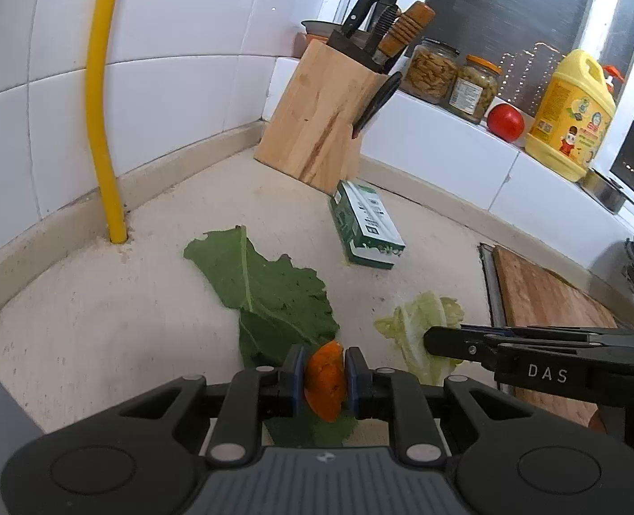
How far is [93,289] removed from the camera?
24.3cm

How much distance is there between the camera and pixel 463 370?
0.28 metres

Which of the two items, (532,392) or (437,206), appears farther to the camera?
(437,206)

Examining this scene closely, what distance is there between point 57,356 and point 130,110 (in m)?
0.25

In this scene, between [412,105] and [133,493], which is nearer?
[133,493]

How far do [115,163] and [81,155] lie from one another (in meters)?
0.05

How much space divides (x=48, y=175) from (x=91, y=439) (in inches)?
11.07

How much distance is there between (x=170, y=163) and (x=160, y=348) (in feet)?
0.83

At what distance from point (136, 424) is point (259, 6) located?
52.8cm

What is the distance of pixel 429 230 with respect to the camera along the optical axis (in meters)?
0.50

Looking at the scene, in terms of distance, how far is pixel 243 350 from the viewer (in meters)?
0.24

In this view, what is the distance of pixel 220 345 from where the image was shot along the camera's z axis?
24.2 cm

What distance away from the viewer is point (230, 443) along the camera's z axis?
2.34 inches

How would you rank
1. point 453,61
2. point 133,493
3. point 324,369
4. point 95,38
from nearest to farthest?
point 133,493 < point 324,369 < point 95,38 < point 453,61

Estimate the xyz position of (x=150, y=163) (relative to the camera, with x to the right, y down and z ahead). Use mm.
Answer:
(-198, -114, 354)

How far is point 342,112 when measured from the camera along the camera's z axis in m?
0.43

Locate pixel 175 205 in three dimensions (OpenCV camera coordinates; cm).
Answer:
(-16.9, -6.4, 37.2)

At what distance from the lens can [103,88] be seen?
0.22m

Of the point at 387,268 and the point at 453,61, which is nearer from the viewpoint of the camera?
the point at 387,268

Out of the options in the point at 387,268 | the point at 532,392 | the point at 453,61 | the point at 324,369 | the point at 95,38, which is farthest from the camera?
the point at 453,61

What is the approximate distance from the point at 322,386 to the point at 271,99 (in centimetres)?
56.8

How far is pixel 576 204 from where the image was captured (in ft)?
1.54

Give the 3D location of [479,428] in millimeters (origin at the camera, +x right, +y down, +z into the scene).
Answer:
(37, 38, 62)
